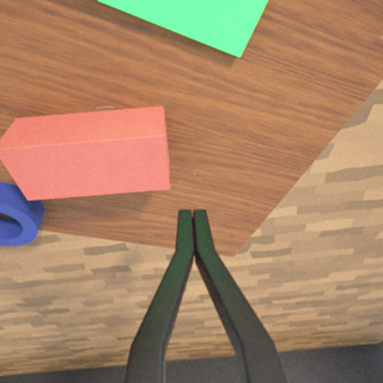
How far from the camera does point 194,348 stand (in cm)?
49.0

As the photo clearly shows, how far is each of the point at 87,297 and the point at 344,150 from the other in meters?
0.305

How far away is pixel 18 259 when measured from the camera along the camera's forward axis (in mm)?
254

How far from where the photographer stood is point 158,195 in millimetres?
207

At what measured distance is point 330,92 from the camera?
0.523 ft

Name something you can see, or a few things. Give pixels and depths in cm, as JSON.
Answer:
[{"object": "block", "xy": [88, 153], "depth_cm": 13.8}]

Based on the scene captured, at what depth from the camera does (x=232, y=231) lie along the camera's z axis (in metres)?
0.248

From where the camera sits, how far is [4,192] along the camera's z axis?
7.06 inches

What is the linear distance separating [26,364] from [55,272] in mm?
366

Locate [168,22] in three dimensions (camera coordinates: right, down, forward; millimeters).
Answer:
(-11, -77, 123)

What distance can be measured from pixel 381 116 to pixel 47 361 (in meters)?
0.617

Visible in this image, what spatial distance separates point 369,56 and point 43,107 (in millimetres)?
178

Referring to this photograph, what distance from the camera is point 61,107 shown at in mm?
151

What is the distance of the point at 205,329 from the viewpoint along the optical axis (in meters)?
0.424

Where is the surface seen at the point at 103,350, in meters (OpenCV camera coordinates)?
(-0.153, 0.277, 0.467)
